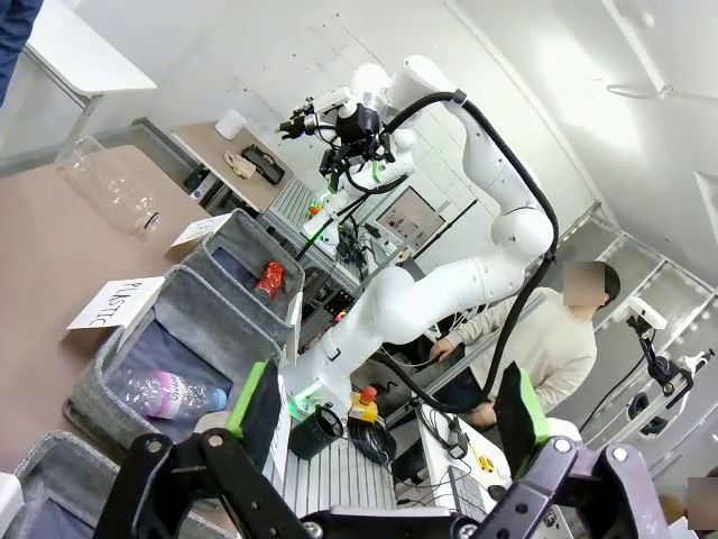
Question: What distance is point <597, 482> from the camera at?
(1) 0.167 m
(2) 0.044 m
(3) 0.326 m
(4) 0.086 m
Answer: (4) 0.086 m

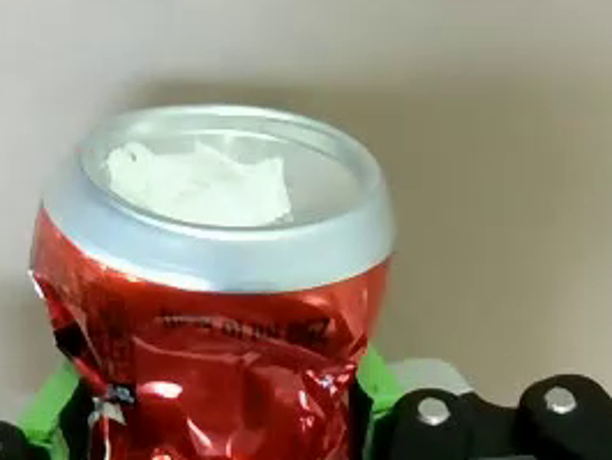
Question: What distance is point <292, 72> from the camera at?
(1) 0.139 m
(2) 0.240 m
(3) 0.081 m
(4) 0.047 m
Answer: (1) 0.139 m

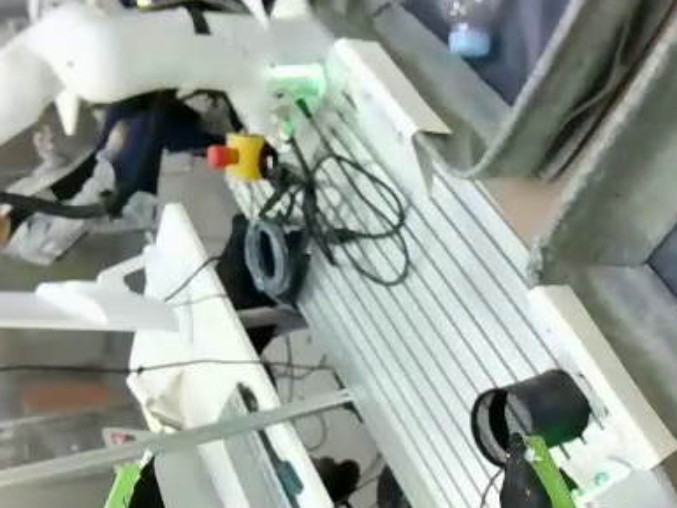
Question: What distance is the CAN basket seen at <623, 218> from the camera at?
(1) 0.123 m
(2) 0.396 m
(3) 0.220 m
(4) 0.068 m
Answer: (2) 0.396 m

